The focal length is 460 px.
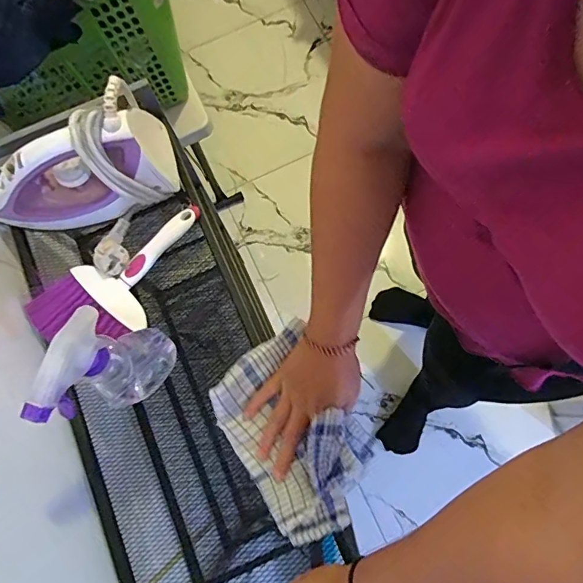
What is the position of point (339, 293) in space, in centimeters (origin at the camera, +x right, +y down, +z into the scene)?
(4.7, 0.2, 45.3)

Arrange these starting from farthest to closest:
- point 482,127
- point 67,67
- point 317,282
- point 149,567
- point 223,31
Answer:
point 223,31
point 67,67
point 149,567
point 317,282
point 482,127

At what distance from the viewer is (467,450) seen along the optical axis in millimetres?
1114

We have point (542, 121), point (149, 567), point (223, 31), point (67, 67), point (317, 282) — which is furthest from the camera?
point (223, 31)

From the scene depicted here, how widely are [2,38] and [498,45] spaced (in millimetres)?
593

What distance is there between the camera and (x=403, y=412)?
3.735 feet

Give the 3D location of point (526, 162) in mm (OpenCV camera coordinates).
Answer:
(117, -64, 230)

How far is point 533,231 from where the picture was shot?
0.797 feet

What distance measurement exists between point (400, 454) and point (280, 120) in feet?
3.216

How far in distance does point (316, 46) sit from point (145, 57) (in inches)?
30.95

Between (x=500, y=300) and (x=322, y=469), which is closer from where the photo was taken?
(x=500, y=300)

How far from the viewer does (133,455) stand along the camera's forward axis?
0.694m

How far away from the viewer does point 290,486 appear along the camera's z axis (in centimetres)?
48.7

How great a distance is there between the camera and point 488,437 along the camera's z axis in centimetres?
110.8

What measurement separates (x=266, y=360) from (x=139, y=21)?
558 millimetres

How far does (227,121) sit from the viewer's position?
1373 millimetres

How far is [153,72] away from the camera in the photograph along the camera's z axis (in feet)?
2.665

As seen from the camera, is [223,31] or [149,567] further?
[223,31]

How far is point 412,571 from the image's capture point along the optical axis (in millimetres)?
328

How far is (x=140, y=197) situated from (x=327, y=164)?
25.4 cm

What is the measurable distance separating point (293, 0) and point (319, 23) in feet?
0.395

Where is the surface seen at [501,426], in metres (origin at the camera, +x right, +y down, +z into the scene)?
(0.503, 0.323, 1.104)

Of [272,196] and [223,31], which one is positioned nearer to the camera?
[272,196]
